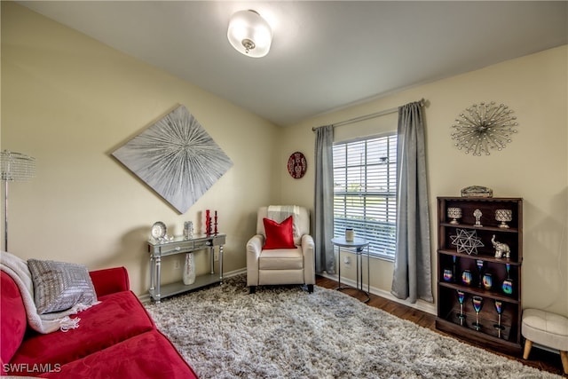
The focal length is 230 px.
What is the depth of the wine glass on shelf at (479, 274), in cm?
204.1
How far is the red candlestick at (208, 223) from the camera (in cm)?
307.6
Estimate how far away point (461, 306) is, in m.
2.059
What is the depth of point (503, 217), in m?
1.888
